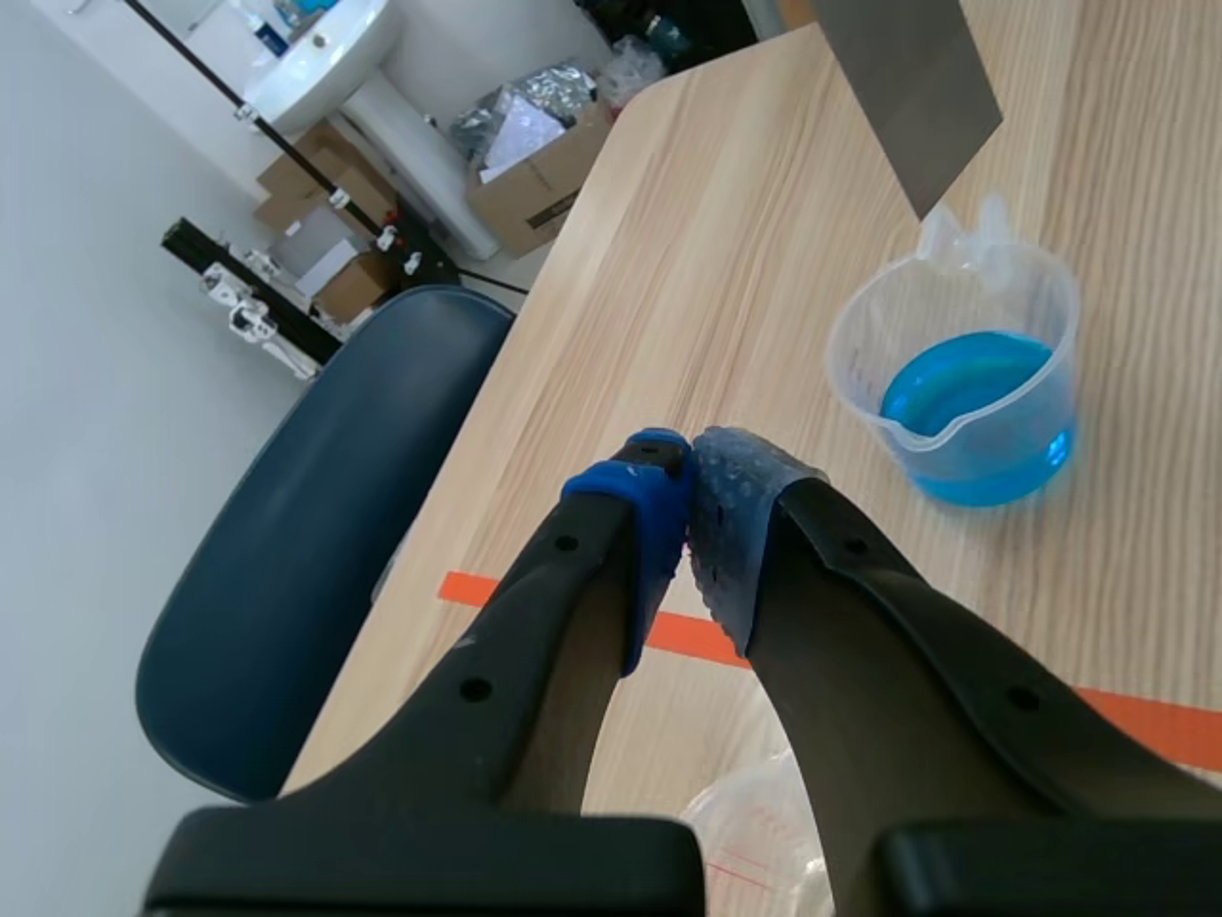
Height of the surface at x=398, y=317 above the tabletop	0.061 meters.
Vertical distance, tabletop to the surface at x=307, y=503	0.036 meters.
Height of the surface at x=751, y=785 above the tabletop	0.085 meters.
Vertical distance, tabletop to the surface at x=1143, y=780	0.254 meters.
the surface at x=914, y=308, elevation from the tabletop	0.066 meters.
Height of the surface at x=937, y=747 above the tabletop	0.250 meters.
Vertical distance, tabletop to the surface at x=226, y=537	0.067 meters.
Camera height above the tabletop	0.322 meters.
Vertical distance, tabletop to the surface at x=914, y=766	0.246 meters.
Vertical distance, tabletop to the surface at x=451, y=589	0.000 meters.
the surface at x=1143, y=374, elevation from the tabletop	0.000 meters.
